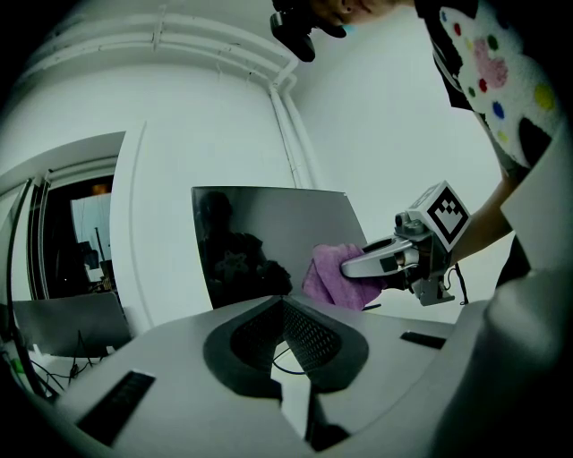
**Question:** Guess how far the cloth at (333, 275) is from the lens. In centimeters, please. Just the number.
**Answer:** 20.2

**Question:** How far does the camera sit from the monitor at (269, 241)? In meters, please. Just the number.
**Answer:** 0.307

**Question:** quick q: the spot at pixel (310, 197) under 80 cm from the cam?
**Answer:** Yep

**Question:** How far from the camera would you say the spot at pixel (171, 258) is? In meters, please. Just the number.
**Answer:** 0.463

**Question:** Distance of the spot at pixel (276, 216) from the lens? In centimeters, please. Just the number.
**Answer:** 34.5

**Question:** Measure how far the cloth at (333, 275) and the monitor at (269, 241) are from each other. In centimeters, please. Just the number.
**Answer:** 16.2

